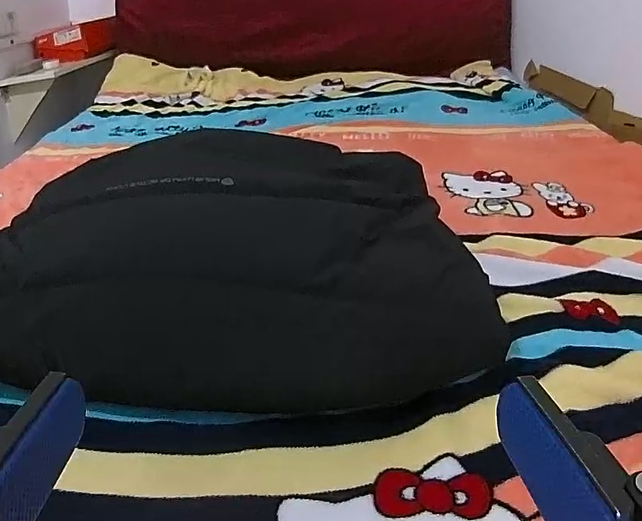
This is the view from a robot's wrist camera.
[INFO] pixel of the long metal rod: can't see any long metal rod
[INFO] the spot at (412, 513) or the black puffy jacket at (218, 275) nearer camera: spot at (412, 513)
